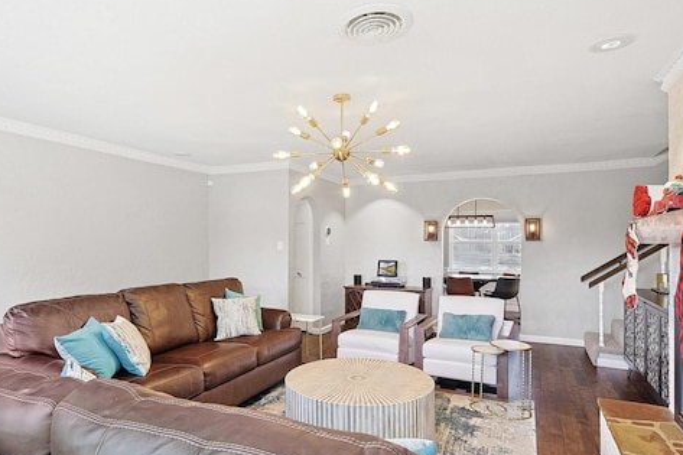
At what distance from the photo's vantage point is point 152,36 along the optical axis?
2.29 m

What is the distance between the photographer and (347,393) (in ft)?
8.72

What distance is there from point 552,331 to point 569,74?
4436 mm

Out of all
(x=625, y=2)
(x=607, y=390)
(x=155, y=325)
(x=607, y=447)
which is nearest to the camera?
(x=625, y=2)

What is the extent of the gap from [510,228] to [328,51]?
8317mm

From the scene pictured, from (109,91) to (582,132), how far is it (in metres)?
4.30

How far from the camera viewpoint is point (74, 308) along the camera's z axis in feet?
9.82

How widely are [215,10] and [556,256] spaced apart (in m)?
5.84

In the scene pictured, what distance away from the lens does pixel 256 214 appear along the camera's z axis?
6.04 m

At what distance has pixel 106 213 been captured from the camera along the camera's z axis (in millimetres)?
4623

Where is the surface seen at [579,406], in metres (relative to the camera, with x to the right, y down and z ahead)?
(2.01, 1.53, 3.92)

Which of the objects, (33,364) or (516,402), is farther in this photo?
(516,402)

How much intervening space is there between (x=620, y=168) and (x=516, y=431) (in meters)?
4.36

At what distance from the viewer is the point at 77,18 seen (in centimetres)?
206

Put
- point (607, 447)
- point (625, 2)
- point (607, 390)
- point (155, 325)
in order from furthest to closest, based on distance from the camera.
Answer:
point (607, 390) > point (155, 325) > point (607, 447) > point (625, 2)

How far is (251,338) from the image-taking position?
400 cm

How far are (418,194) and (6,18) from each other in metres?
5.86

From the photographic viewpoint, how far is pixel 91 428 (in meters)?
1.01

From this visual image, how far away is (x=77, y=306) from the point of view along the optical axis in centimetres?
302

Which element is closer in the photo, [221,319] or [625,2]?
[625,2]

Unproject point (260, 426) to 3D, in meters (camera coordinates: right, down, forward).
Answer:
(-0.18, 0.44, 0.95)

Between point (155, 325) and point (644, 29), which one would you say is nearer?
point (644, 29)

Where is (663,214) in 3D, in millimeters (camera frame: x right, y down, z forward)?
(1543, -59, 2291)
